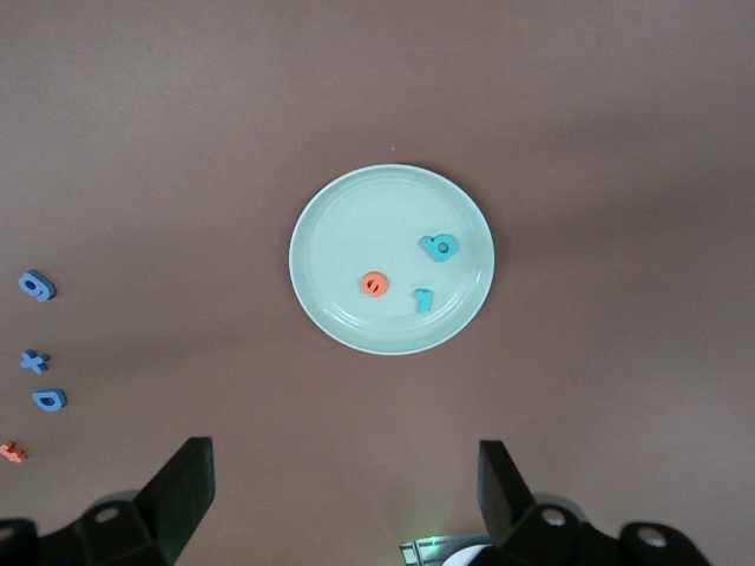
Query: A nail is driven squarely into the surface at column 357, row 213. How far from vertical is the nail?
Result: 3 deg
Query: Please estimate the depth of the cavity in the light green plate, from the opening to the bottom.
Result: 0.8 in
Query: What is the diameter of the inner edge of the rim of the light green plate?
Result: 7.4 in
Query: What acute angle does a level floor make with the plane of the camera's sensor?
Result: 24 deg
